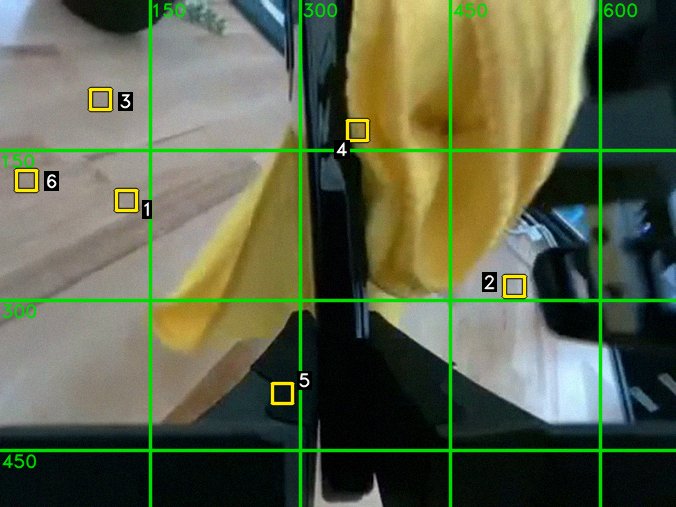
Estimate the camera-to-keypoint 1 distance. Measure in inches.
It's roughly 10.3 inches from the lens.

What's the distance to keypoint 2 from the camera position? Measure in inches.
Looks like 22.7 inches.

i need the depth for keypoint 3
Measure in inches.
I'd estimate 11.8 inches.

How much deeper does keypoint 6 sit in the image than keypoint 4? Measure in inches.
Something like 5.5 inches.

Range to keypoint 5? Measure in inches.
Roughly 2.6 inches.

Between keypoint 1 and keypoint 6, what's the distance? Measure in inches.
Roughly 2.1 inches.

